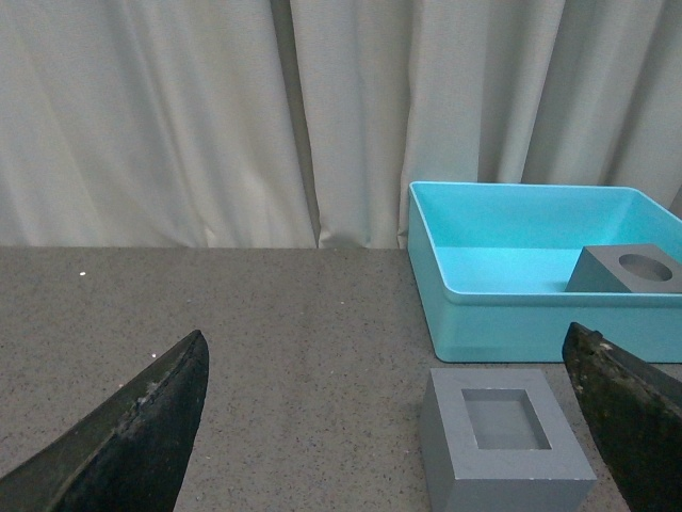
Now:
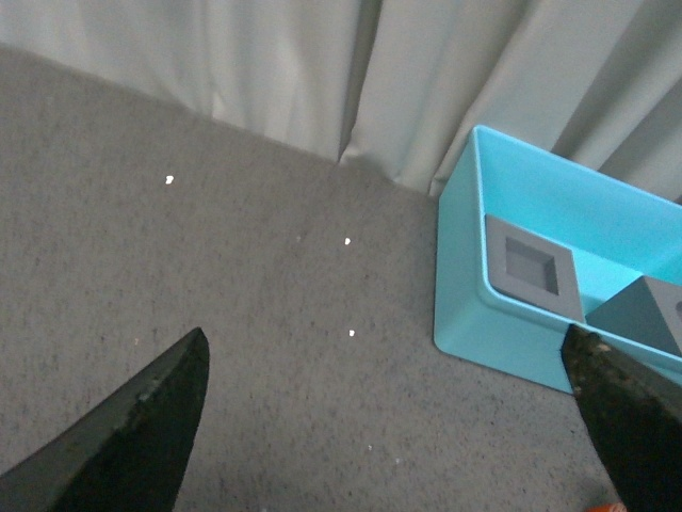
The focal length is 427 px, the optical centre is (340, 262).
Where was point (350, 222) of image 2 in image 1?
[340, 288]
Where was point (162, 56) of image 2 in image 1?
[159, 214]
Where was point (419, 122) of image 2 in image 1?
[367, 195]
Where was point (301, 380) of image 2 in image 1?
[334, 417]
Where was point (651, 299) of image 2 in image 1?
[596, 260]
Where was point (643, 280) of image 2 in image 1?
[585, 249]
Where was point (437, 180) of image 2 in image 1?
[401, 235]
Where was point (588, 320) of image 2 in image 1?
[565, 300]
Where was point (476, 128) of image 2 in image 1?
[411, 184]
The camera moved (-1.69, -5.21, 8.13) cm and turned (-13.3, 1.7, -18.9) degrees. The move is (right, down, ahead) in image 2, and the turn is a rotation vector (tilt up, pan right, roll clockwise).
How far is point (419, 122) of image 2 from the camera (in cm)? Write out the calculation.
In image 1: (367, 195)
Lens distortion: small
Corrected for the turn = (367, 195) rotated by (13.3, -1.7, 18.9) degrees = (394, 101)
Disparity in x = 394 − 419 = -25 px
Pixels from centre = 394 − 340 = 54 px
Depth = (focal length × move right − pixels from centre × move ahead) / disparity = (427 × (-1.69) − 54 × 8.13) / (-25) = (-721.63 − 439.02) / (-25) = -1160.65 / (-25) = 46.4 cm
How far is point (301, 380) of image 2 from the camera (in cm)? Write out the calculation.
In image 1: (334, 417)
Lens distortion: small
Corrected for the turn = (334, 417) rotated by (13.3, -1.7, 18.9) degrees = (290, 302)
Disparity in y = 302 − 380 = -78 px
Pixels from centre = 302 − 262 = 40 px
Depth = (focal length × move down − pixels from centre × move ahead) / disparity = (427 × (-5.21) − 40 × 8.13) / (-78) = (-2224.67 − 325.2) / (-78) = -2549.87 / (-78) = 32.7 cm
